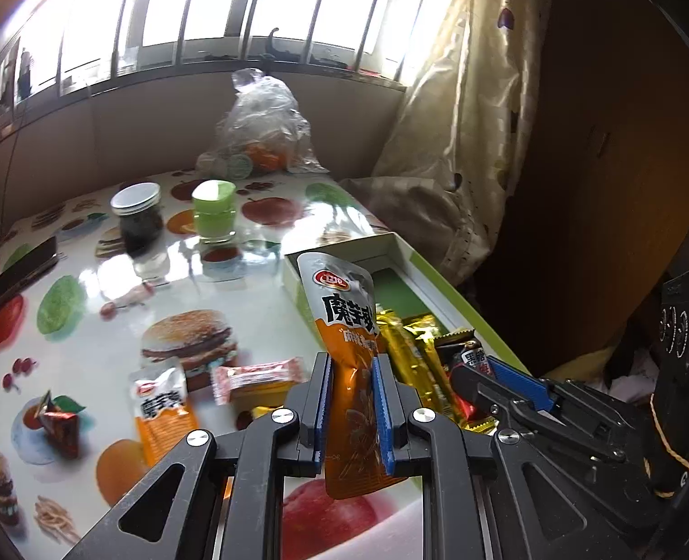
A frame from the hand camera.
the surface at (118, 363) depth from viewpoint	0.176 metres.
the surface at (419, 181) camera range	0.633 metres.
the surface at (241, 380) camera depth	0.184 metres.
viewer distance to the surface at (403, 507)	0.148 metres.
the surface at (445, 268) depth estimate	0.625 metres.
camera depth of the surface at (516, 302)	0.837 metres.
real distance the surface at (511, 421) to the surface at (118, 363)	0.285 metres.
